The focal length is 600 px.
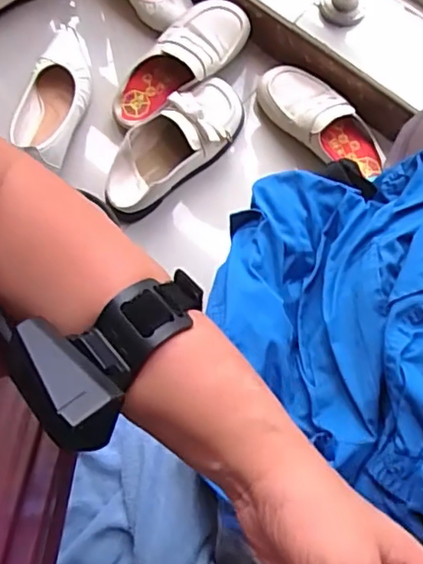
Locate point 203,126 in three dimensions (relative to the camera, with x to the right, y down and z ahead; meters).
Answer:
(-0.012, -0.214, 0.818)

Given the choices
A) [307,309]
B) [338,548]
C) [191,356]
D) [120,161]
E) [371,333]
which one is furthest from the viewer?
[120,161]

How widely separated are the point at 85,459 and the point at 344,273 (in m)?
0.39

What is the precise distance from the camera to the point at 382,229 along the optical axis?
1.976ft

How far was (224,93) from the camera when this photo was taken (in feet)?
2.82

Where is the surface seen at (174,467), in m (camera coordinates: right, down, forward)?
(-0.042, 0.209, 0.699)

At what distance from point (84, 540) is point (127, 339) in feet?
1.65

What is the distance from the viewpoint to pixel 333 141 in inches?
33.79

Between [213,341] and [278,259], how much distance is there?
0.33 meters

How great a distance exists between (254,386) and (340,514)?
7.0 centimetres

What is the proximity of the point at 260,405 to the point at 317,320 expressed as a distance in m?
0.34

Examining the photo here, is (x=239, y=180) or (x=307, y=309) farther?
(x=239, y=180)

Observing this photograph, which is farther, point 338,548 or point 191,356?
point 191,356

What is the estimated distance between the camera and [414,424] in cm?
52.6

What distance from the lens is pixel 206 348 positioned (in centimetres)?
30.7

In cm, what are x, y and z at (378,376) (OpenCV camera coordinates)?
(15.4, 8.7, 56.5)

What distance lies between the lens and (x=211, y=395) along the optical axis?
0.30 metres

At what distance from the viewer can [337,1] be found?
819 millimetres

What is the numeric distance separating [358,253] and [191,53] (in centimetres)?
40.4

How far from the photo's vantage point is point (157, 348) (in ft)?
0.99

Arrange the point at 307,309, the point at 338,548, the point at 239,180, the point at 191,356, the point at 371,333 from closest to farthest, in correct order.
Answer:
the point at 338,548, the point at 191,356, the point at 371,333, the point at 307,309, the point at 239,180

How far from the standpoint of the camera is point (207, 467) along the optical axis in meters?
0.30

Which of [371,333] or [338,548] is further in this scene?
[371,333]
